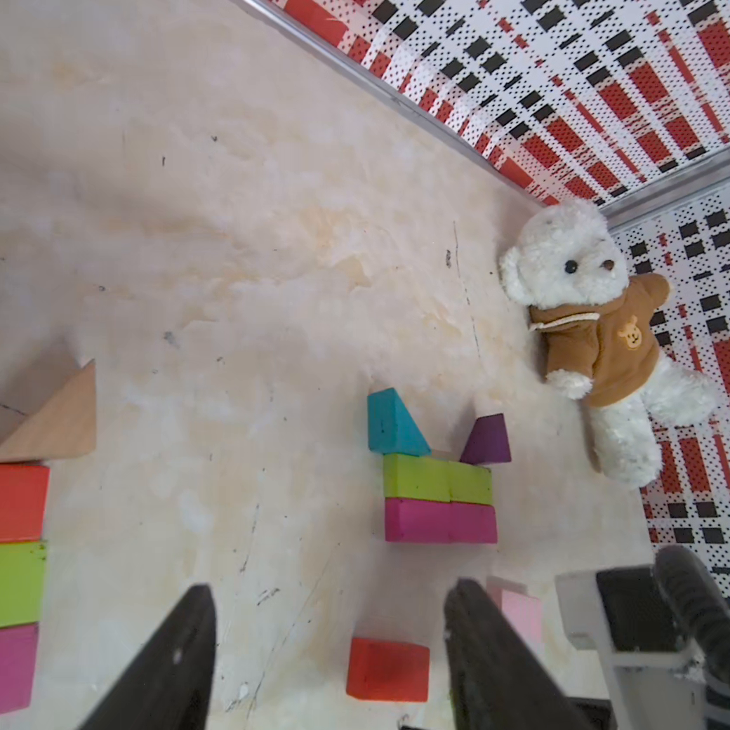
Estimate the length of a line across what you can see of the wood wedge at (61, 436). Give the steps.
Actual size: about 2.6 cm
Edge pixels: (37, 410), (80, 456)
Apparent size = sqrt((80 - 37)^2 + (456 - 410)^2) = 63 px
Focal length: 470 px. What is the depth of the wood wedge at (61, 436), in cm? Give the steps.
Distance from the camera = focal length * actual size / apparent size = 470 * 2.6 / 63 = 19.4 cm
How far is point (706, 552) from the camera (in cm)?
62.3
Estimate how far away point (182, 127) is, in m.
0.325
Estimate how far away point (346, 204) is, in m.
0.412
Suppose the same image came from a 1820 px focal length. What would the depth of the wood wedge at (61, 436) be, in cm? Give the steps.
Distance from the camera = focal length * actual size / apparent size = 1820 * 2.6 / 63 = 75.1 cm
